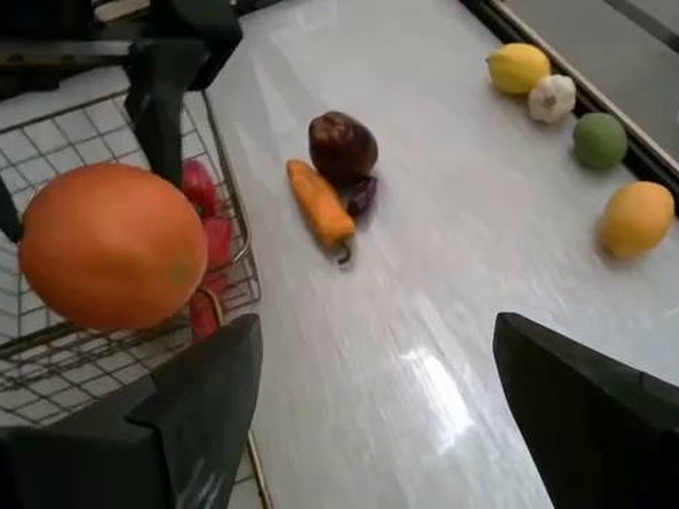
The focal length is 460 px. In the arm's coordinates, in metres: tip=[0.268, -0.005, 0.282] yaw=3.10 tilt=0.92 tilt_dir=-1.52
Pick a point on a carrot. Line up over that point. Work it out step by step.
Carrot: pixel (333, 225)
Spot straight below the gripper: (399, 479)
Error right in the image ≈ -0.047 m
Error up in the image ≈ 0.218 m
Image right, in the arm's axes = (cos(yaw), sin(yaw)) = (cos(3.10), sin(3.10)) = (-0.999, 0.042)
Image up, in the arm's axes = (-sin(yaw), cos(yaw)) = (-0.042, -0.999)
Move = error right · image right + error up · image up = -0.047 · (-0.999, 0.042) + 0.218 · (-0.042, -0.999) = (0.038, -0.220) m
Target = tip + move = (0.268, -0.005) + (0.038, -0.220) = (0.306, -0.225) m
Length of the move = √(0.038² + (-0.220)²) = 0.223 m
Lined up before moving (within 0.02 m)? 0.223 ≥ 0.02, so no
